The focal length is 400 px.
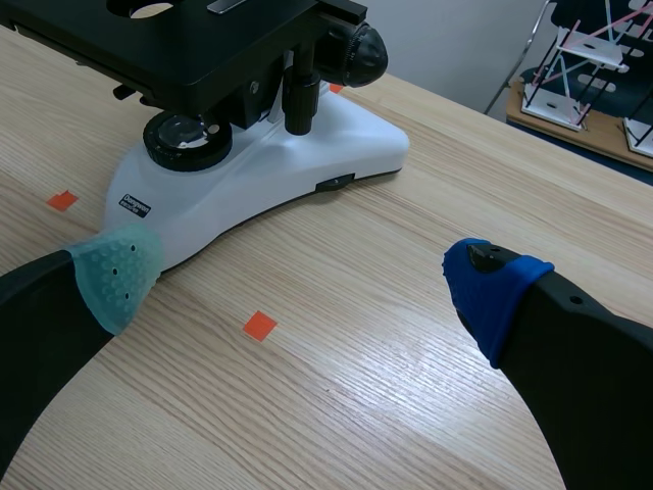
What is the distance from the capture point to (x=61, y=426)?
25.4cm

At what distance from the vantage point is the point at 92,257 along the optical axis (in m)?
0.09

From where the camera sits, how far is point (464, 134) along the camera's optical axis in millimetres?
475

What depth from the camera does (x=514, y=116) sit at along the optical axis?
1.09 metres

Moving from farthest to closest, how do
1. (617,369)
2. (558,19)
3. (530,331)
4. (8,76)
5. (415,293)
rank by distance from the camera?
(558,19) > (8,76) > (415,293) > (530,331) > (617,369)

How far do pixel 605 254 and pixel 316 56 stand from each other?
336 millimetres

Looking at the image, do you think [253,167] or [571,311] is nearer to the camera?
[571,311]

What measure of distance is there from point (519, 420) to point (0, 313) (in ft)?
1.04

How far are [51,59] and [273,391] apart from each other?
0.47 m

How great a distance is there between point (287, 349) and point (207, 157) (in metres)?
0.15

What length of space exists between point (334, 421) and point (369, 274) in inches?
4.92

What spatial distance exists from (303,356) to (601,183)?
1.299ft

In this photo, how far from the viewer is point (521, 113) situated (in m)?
1.10

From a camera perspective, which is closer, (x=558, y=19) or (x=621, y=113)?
(x=558, y=19)

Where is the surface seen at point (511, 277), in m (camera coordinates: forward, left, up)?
(0.092, -0.041, -0.008)

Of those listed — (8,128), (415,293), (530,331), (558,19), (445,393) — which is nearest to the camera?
(530,331)

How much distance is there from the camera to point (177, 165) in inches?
11.36

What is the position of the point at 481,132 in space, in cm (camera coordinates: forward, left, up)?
(48.1, -17.9, 13.4)

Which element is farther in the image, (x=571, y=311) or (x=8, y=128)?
(x=8, y=128)

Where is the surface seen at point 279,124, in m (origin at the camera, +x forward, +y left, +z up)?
(0.342, 0.046, 0.102)

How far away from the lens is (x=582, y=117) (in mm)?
1092

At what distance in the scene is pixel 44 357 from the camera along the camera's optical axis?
8.4cm

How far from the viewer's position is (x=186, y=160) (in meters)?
0.29
